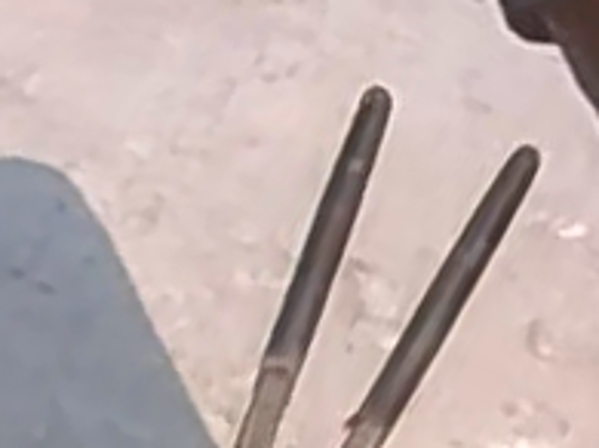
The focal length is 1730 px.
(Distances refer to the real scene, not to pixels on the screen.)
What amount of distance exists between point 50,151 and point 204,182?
0.198 feet

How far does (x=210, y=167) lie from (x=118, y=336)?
0.080 metres

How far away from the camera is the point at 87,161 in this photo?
0.665 metres

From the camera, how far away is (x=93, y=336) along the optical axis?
24.98 inches

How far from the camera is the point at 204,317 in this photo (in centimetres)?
64.3

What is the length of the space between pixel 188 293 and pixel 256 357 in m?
0.037

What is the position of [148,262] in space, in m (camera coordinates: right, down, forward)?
(-0.056, 0.014, 0.651)

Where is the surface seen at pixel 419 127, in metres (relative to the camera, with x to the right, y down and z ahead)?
(0.047, -0.038, 0.697)

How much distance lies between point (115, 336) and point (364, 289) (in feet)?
0.309

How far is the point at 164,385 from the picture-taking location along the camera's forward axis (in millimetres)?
630

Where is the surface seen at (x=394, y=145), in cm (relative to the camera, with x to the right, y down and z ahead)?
(3.7, -3.1, 69.3)

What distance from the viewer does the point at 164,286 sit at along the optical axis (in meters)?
0.647

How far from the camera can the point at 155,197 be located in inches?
26.11

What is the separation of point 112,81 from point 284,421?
157 millimetres

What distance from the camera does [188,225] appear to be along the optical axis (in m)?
0.659

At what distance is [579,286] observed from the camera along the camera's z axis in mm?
671

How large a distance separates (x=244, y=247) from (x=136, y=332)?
5.3 cm

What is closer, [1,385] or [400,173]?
[1,385]

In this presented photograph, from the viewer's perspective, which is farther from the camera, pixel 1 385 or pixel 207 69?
pixel 207 69

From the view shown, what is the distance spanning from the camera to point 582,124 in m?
0.694
